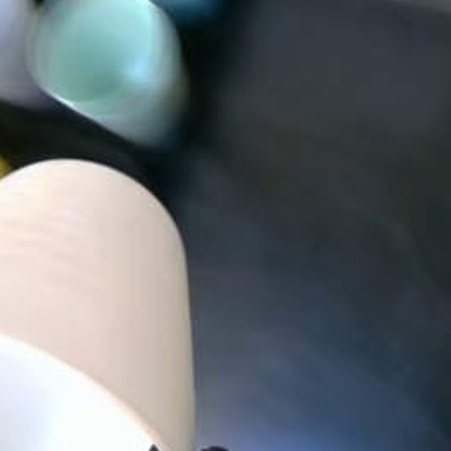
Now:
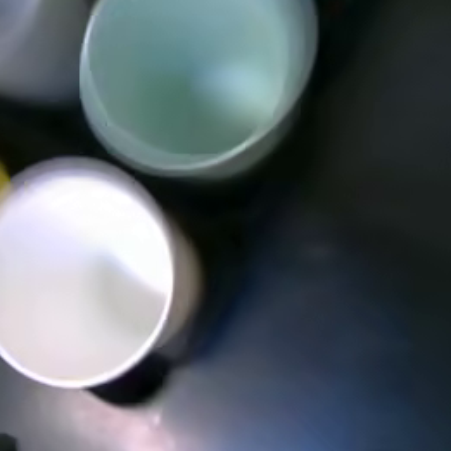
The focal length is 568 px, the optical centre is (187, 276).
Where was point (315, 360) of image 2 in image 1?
[222, 254]
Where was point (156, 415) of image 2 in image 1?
hidden
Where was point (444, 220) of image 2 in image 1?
[299, 143]
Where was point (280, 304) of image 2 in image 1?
[194, 218]
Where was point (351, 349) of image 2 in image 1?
[246, 242]
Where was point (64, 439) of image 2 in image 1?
hidden
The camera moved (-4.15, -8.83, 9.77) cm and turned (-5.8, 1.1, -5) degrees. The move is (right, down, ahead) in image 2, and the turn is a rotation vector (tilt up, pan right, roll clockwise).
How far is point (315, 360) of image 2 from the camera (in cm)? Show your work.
Same point in image 1: (222, 254)
Lens distortion: small
Without the rotation = (222, 254) rotated by (5.8, -1.1, 5) degrees = (216, 199)
Shift in y = 199 - 360 = -161 px
Pixels from centre = 199 - 276 = -77 px
Depth = (focal length * move down - pixels from centre * move ahead) / shift = (568 * (-8.83) - (-77) * 9.77) / (-161) = (-5015.44 - (-752.29)) / (-161) = -4263.15 / (-161) = 26.5 cm
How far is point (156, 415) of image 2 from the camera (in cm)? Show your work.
Same point in image 1: hidden, so can't triangulate
Estimated depth ≈ 28.0 cm
